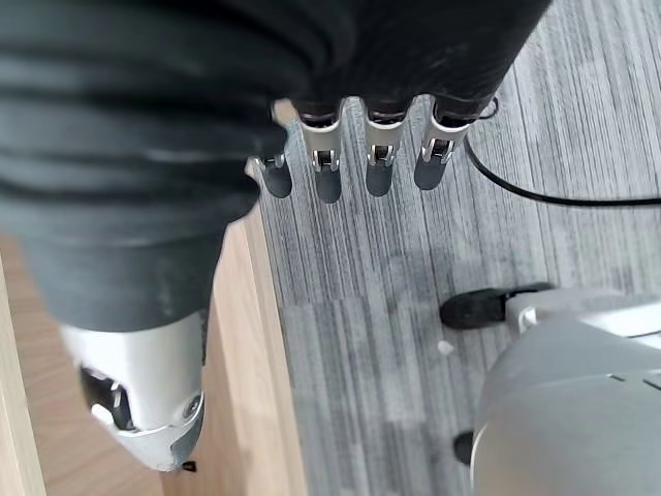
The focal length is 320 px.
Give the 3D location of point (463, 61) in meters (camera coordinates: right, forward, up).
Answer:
(0.035, 0.076, 0.047)

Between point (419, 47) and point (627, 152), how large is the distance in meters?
0.621

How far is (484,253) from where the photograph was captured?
553 mm

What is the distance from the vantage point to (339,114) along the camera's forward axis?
0.403 feet

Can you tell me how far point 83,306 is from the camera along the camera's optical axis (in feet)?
0.161

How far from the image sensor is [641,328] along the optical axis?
9.56 inches

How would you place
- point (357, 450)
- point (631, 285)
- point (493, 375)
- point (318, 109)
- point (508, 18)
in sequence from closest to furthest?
1. point (508, 18)
2. point (318, 109)
3. point (493, 375)
4. point (631, 285)
5. point (357, 450)

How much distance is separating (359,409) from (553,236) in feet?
1.503

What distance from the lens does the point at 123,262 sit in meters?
0.047

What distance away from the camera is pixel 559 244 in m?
0.516

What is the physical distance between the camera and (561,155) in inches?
20.16

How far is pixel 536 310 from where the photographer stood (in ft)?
1.013

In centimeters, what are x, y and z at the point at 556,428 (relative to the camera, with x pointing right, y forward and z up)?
(8.5, 11.2, -5.8)

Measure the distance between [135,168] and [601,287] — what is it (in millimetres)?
655

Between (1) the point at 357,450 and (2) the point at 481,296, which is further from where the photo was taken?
(1) the point at 357,450

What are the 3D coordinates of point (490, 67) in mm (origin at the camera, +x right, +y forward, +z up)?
(44, 82, 49)

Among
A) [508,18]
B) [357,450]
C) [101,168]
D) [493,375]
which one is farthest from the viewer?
[357,450]

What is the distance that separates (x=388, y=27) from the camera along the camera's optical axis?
0.062 metres

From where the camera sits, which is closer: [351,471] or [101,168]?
[101,168]

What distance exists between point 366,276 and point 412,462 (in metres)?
0.357

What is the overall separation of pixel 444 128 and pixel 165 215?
5.00 inches

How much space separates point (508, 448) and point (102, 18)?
0.517 ft

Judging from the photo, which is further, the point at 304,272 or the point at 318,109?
the point at 304,272
